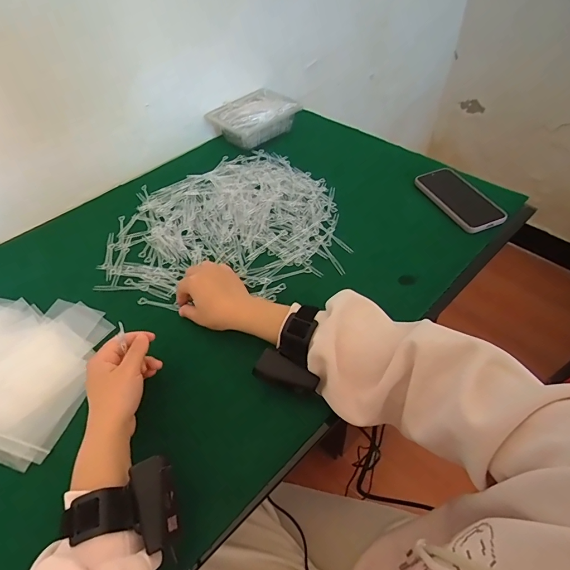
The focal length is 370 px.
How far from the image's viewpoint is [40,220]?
679 mm

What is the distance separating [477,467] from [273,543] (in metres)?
0.316

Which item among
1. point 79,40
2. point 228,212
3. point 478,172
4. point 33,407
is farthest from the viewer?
point 478,172

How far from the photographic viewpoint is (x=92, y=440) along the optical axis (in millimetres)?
355

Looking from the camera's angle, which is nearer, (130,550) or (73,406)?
(130,550)

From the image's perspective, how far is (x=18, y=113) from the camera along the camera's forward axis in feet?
2.279

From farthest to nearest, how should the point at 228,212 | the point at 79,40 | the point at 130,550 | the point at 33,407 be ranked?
the point at 79,40, the point at 228,212, the point at 33,407, the point at 130,550

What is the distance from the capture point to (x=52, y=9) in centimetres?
68.8

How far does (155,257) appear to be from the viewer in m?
0.598

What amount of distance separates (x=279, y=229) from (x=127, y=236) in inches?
10.20

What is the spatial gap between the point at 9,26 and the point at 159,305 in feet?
1.973

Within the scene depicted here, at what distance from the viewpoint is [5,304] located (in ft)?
1.774

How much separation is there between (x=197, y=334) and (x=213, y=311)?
64 millimetres

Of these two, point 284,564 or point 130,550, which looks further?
point 284,564

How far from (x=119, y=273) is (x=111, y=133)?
0.327 meters

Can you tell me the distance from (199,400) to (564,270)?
1.535m

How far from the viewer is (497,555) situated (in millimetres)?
256

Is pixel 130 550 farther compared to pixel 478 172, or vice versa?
pixel 478 172

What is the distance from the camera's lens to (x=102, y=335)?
0.503 meters

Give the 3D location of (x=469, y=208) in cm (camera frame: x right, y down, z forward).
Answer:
(32.8, -13.6, 65.9)

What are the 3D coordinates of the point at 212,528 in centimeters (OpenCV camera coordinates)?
(-9.0, 30.2, 46.1)

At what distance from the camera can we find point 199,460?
1.595 ft

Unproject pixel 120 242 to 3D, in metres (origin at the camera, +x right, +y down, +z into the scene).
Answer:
(-0.276, -0.072, 0.625)
